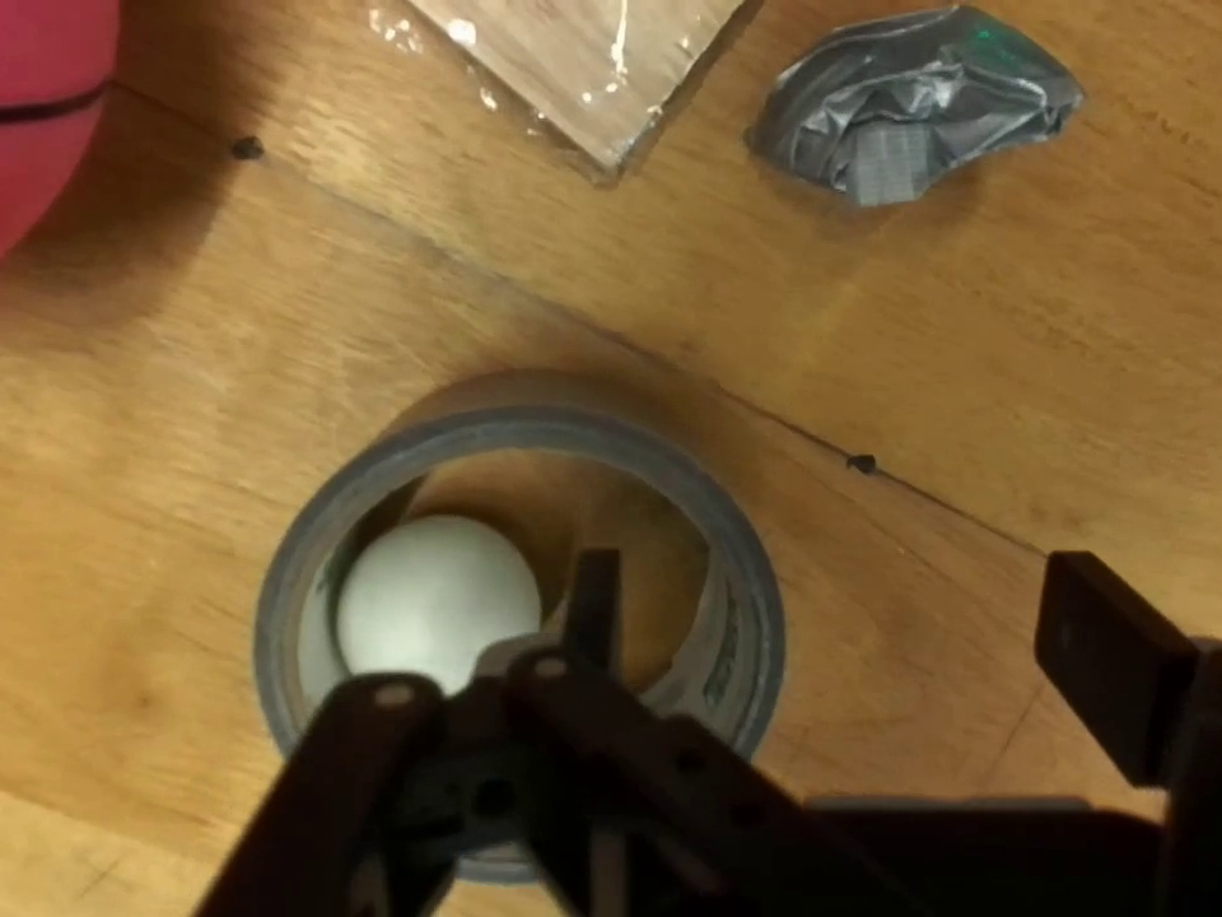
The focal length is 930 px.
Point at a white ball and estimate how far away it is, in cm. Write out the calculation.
Position in the image: (432, 592)
Edges: (347, 667), (511, 544)
Size in the image = √((511 − 347)² + (667 − 544)²) = 205 px
Actual size ≈ 3.9 cm
Depth = focal length × actual size / size in the image = 930 × 3.9 / 205 = 17.7 cm
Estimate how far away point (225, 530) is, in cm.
20.2
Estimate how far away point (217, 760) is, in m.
0.213
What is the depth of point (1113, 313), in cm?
20.9
